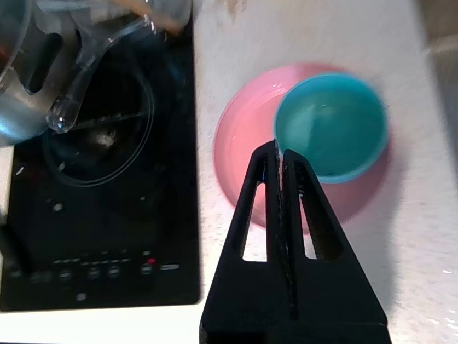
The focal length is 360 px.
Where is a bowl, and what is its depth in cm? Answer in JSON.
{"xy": [331, 127], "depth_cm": 39.5}
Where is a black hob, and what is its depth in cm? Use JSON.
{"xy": [98, 198], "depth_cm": 47.4}
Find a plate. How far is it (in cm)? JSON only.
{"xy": [241, 149], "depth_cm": 43.1}
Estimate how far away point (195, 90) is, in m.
0.477
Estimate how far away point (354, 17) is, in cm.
44.0
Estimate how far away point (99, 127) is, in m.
0.504
